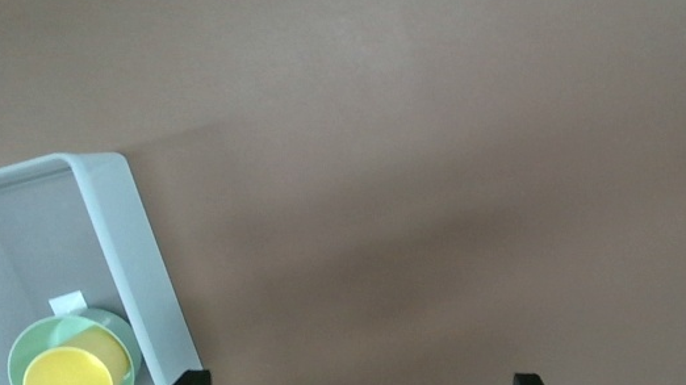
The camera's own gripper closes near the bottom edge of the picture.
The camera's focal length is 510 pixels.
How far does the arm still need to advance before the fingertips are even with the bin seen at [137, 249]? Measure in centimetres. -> Around 30.8 centimetres to go.
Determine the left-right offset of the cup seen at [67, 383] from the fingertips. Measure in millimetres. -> It comes to 292 millimetres left.
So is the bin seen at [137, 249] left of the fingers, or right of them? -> Pretty sure it's left.
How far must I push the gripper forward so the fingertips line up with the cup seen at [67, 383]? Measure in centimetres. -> Something like 28.6 centimetres.
